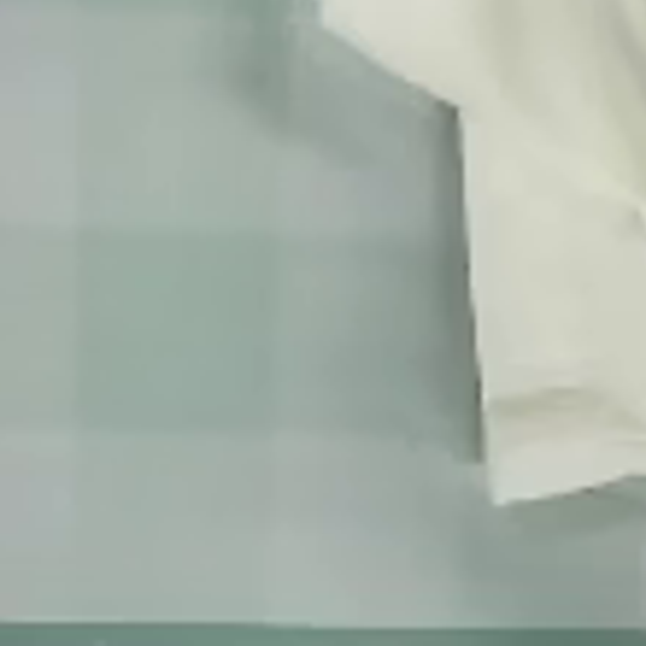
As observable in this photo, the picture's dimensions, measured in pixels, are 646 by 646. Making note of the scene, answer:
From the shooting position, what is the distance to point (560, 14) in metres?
0.281

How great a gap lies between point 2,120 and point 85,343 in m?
0.046

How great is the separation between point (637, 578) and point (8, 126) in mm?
161

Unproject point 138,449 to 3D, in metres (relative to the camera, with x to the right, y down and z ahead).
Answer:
(-0.038, 0.026, 0.275)

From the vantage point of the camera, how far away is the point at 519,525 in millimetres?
288

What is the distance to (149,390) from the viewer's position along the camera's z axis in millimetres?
275

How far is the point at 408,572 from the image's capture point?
285 millimetres

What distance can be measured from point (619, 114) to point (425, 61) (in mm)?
40

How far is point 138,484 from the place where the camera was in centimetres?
27.6

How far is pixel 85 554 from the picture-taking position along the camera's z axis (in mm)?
275

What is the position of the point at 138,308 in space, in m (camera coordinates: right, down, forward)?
(-0.037, -0.003, 0.274)

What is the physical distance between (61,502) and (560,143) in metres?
0.125

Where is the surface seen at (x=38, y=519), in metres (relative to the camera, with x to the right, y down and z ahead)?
(-0.059, 0.040, 0.273)

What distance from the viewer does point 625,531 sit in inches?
11.46

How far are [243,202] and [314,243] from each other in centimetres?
1.6

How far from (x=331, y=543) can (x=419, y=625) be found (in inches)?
1.06

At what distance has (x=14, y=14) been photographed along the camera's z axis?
0.874 ft

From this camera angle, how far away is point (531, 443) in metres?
0.287
